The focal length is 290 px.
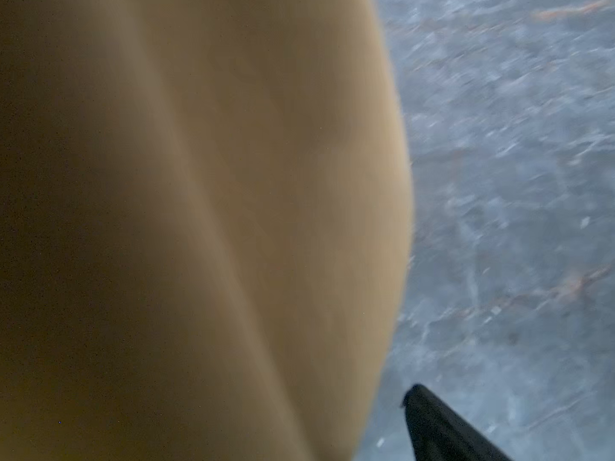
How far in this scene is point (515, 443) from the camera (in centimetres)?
17.7

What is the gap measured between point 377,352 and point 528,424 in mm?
92

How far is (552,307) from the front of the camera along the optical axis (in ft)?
0.629

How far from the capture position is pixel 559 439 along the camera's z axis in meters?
0.182

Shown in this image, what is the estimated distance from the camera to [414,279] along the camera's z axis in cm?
18.0

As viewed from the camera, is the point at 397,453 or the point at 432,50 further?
the point at 432,50

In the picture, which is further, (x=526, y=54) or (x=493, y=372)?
(x=526, y=54)

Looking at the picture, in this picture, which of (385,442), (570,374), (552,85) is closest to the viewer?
(385,442)

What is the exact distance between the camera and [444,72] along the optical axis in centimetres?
20.3

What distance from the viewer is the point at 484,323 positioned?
0.602 ft

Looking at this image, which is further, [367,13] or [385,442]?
[367,13]

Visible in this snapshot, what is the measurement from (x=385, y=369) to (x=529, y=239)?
11.6cm

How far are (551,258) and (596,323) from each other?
4.2 centimetres

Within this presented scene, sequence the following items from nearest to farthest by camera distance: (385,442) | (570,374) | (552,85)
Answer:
(385,442), (570,374), (552,85)

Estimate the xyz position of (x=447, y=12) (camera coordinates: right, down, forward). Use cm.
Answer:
(9.2, -13.8, 20.9)

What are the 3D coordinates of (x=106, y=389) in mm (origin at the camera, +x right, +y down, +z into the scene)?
(-89, 66, 116)

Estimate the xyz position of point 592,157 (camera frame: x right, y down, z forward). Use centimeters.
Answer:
(17.8, -4.3, 21.0)

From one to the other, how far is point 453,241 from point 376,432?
0.112 metres

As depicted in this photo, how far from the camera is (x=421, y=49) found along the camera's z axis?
0.202m

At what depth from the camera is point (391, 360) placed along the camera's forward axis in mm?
172

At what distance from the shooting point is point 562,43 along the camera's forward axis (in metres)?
0.219

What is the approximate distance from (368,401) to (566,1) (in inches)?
11.07

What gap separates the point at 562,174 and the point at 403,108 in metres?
0.107
